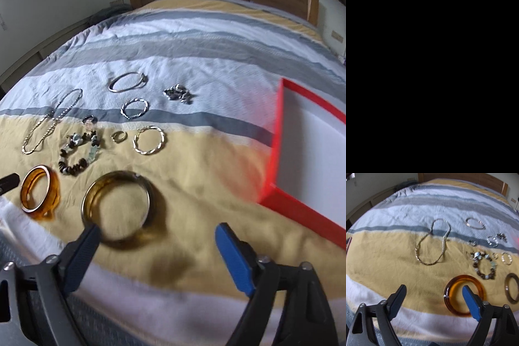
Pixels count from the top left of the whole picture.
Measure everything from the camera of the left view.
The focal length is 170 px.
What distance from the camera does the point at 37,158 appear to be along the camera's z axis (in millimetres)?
200

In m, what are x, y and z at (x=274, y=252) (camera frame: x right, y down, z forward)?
(0.092, 0.069, 0.119)

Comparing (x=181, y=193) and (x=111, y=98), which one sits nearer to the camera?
(x=181, y=193)

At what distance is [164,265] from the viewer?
126 millimetres

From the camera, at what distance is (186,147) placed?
17.6 centimetres

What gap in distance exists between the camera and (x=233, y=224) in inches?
5.30

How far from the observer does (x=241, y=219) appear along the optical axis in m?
0.135

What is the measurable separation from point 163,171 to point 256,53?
1.226 feet

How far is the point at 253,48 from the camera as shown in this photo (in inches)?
12.26

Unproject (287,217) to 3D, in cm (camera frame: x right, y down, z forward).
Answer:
(10.7, 4.0, 12.7)

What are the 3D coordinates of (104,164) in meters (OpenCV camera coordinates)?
(-0.077, -0.010, 0.178)

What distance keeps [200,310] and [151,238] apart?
77 mm

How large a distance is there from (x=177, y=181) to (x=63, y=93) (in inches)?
12.81

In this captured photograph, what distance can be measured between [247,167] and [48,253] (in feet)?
0.756

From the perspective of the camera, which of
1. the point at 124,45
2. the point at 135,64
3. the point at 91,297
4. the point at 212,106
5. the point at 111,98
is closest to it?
the point at 91,297

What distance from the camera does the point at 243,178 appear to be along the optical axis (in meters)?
0.154

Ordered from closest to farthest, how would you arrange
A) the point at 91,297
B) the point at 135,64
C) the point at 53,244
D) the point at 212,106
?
the point at 91,297 < the point at 53,244 < the point at 212,106 < the point at 135,64

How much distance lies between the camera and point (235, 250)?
81 millimetres

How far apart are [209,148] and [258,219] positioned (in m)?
0.084

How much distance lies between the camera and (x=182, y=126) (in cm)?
19.3

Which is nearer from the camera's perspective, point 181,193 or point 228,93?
point 181,193

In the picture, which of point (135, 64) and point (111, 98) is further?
point (135, 64)

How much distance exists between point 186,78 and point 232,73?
84 mm
